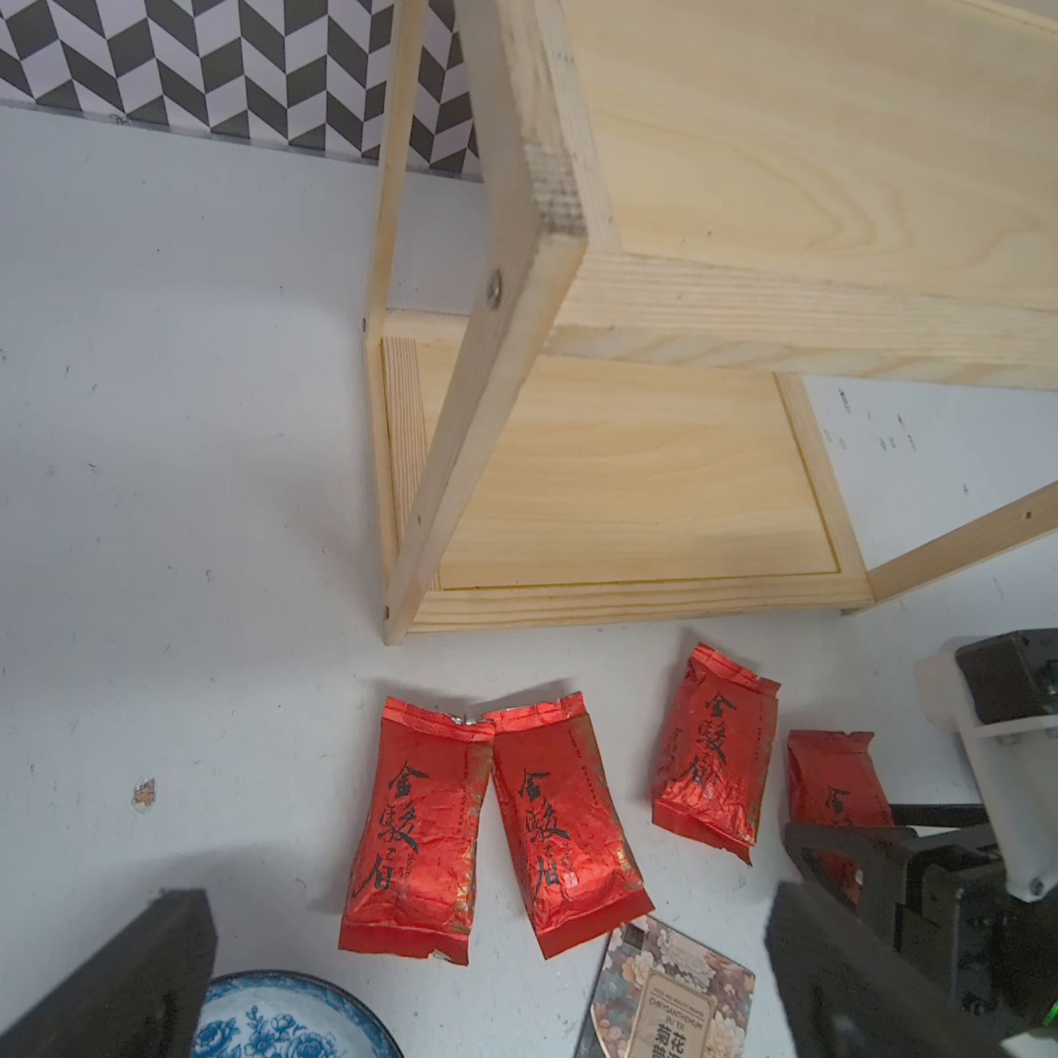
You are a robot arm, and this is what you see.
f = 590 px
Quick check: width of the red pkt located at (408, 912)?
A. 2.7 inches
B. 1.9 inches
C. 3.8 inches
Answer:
B
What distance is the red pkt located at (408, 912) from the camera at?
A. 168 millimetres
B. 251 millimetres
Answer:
B
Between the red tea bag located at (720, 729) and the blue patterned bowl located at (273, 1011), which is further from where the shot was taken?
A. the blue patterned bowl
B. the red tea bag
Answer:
B
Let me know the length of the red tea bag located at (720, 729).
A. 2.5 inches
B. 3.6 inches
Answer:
B
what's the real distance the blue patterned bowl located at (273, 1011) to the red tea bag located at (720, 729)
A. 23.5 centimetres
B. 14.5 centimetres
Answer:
A
